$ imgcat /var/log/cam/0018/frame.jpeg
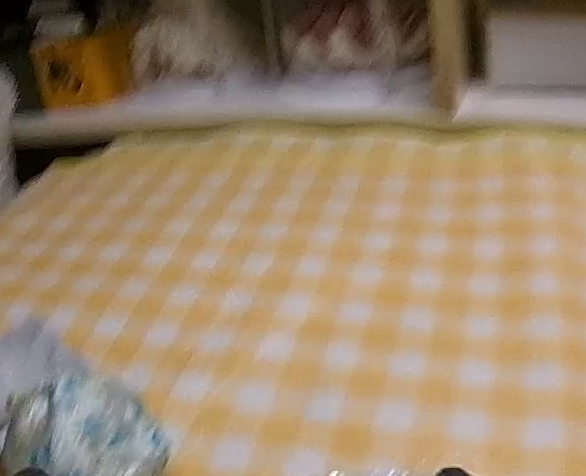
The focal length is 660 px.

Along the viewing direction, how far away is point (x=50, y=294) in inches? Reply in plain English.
18.2 inches from the camera.
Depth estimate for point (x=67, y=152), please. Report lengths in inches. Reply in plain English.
It's roughly 31.0 inches from the lens.
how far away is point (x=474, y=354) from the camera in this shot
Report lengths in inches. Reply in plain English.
Close to 14.5 inches.
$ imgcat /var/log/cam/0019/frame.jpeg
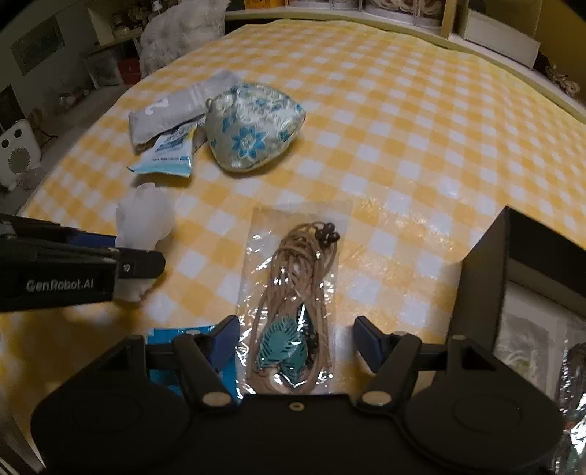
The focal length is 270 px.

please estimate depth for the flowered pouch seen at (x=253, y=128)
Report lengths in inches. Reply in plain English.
Depth: 8.1 inches.
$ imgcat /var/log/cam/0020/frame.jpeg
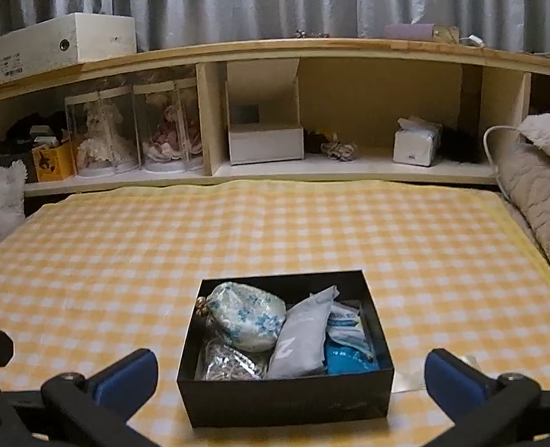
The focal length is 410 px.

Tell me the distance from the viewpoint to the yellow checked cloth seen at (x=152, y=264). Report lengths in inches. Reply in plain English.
It's about 25.2 inches away.
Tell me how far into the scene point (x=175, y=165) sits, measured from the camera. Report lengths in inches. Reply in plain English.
Point (x=175, y=165) sits about 37.8 inches away.
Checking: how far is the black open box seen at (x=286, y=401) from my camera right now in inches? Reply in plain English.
Maybe 13.9 inches.
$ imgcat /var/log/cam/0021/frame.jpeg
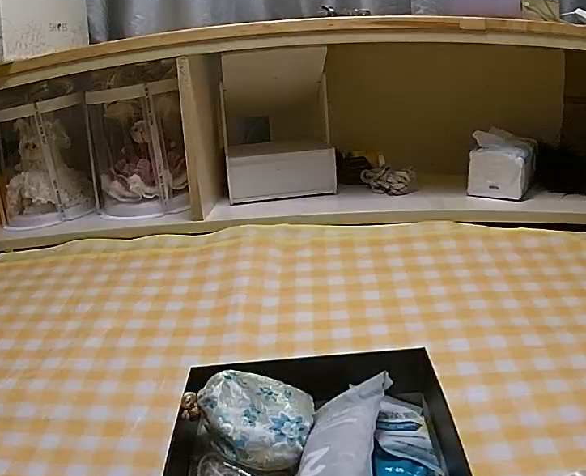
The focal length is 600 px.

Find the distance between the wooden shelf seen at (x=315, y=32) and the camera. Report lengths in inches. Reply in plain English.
The camera is 31.4 inches from the wooden shelf seen at (x=315, y=32).
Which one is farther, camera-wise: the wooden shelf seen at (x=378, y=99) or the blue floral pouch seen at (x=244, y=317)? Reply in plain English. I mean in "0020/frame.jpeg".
The wooden shelf, it's more distant.
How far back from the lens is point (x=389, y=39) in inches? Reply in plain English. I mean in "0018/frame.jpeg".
Its depth is about 24.9 inches.
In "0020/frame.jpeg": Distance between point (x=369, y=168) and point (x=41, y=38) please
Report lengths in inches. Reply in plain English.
Roughly 32.1 inches.
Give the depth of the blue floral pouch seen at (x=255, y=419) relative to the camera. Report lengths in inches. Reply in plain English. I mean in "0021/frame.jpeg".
It's 16.4 inches away.
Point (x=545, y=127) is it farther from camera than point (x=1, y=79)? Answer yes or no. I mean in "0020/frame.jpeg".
No
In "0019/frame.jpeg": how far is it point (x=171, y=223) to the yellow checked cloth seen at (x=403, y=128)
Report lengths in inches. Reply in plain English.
Somewhere around 9.1 inches.
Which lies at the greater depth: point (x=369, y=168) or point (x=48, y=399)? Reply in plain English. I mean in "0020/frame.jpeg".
It would be point (x=369, y=168).
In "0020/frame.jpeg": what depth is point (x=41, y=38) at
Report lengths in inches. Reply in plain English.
Maybe 30.1 inches.
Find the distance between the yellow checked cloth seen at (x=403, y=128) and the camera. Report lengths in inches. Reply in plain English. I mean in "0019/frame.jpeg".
The depth is 9.5 inches.
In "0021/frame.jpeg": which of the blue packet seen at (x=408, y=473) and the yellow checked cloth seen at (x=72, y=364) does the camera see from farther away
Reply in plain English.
The yellow checked cloth is the more distant one.
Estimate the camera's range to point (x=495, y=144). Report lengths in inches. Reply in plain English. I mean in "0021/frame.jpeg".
I'd estimate 36.3 inches.
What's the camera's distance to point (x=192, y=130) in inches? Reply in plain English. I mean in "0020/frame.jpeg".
About 36.9 inches.
